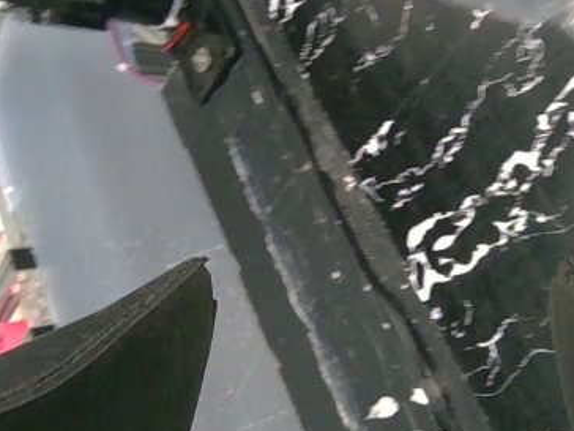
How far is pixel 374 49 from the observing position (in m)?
0.415

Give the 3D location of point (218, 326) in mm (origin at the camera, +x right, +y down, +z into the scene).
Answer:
(-53, 89, 578)

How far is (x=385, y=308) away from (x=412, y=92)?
0.136m

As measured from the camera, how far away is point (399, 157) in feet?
1.331

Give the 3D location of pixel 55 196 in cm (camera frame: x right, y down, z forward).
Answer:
(-26.4, -2.4, 84.2)

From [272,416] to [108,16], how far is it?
0.329 m

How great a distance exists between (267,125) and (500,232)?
0.217 meters

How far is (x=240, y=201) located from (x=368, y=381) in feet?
0.575

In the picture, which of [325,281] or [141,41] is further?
[141,41]

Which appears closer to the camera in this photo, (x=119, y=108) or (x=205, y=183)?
(x=205, y=183)

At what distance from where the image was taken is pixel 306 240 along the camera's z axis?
48.6 centimetres

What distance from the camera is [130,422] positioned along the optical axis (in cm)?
10.7

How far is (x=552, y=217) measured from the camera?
1.072 ft

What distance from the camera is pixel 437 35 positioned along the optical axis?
1.228 feet

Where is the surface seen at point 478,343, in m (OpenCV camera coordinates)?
(0.106, 0.070, 0.370)

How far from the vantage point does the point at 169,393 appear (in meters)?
0.123

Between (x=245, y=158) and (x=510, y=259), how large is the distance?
0.808ft

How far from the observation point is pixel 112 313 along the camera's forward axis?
4.45 inches

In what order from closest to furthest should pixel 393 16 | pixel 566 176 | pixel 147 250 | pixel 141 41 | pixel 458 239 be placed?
pixel 566 176 → pixel 458 239 → pixel 393 16 → pixel 141 41 → pixel 147 250

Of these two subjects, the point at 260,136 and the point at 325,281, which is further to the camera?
the point at 260,136

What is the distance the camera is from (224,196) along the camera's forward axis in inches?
22.01

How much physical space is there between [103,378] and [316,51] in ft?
1.273

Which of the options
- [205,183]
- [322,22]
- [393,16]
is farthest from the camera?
[205,183]
